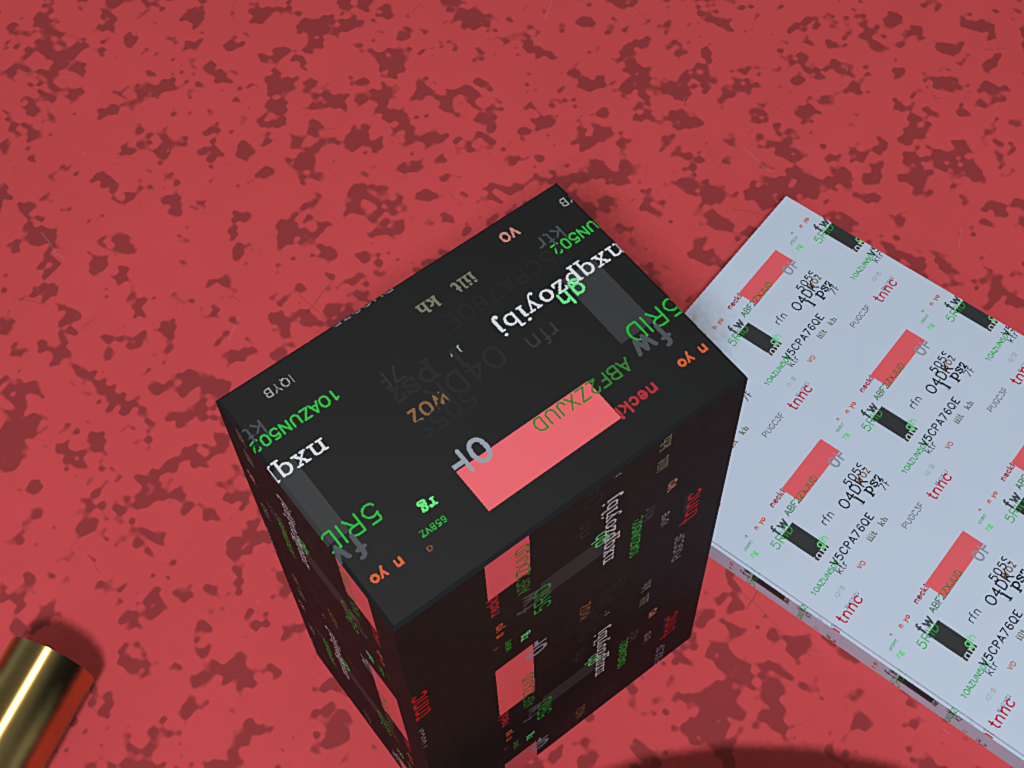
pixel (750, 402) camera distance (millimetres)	493
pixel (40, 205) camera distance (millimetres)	550
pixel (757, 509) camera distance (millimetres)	474
